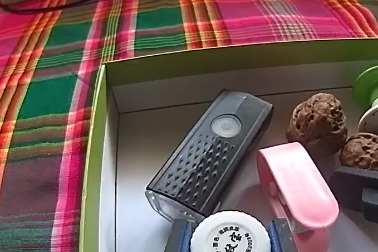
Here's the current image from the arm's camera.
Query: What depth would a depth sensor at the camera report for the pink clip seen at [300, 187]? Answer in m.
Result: 0.123
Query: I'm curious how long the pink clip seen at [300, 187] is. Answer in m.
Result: 0.046
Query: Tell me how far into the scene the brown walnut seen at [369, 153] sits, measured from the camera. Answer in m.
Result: 0.134
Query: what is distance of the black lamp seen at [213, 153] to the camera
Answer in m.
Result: 0.133
